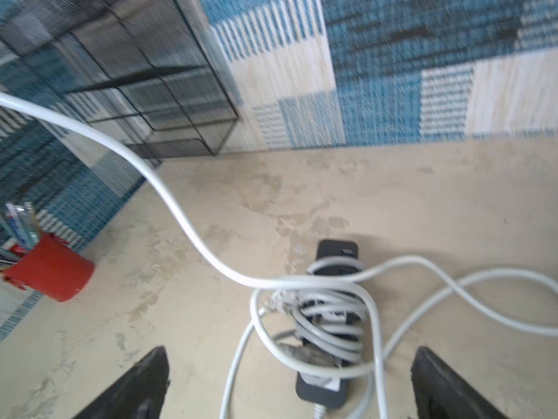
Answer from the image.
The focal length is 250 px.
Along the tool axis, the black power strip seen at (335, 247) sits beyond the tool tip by 20cm.
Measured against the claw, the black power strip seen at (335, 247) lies right.
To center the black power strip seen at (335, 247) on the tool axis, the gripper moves 5cm right and 7cm down.
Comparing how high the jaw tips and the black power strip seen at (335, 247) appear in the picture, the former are lower.
